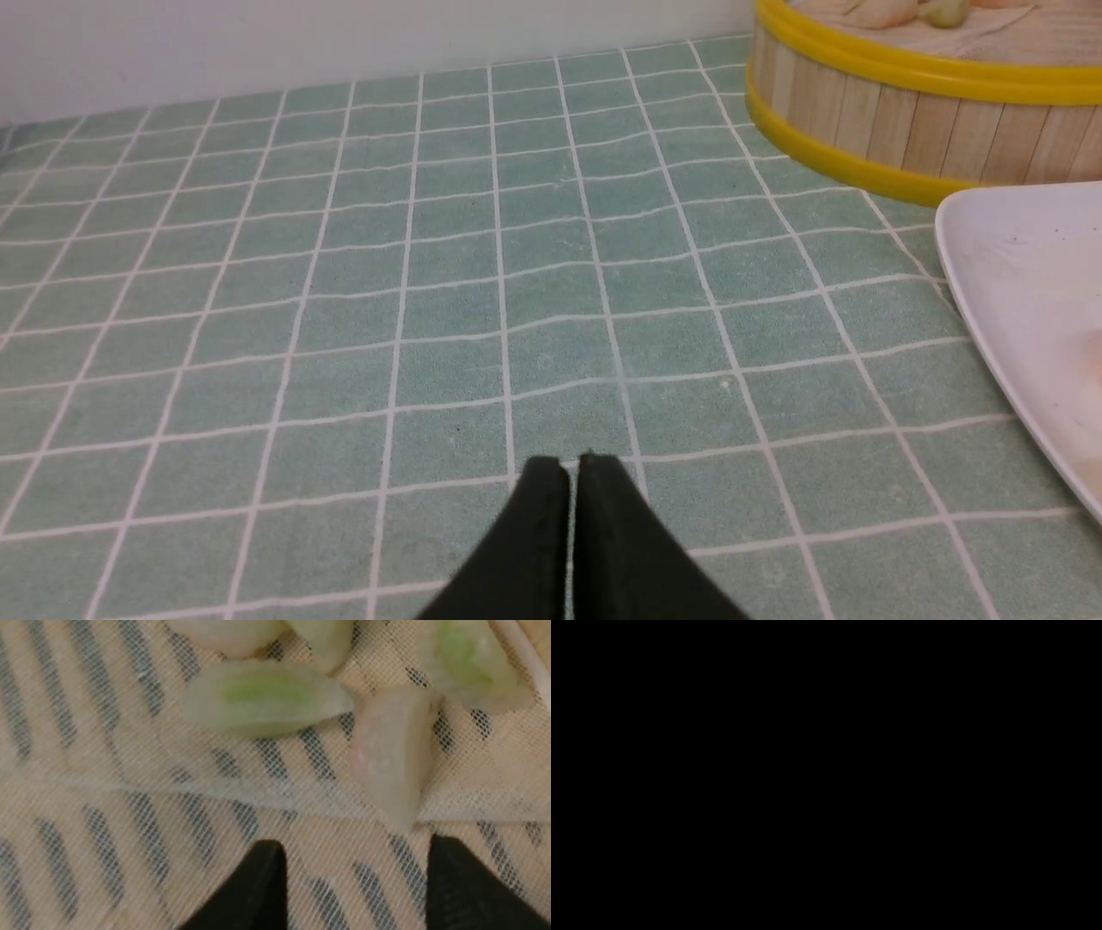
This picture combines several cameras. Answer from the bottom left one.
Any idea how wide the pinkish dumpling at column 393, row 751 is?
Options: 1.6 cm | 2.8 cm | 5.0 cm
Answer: 2.8 cm
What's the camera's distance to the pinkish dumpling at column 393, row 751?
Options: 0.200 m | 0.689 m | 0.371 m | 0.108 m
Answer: 0.200 m
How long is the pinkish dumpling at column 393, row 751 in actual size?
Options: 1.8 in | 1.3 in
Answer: 1.8 in
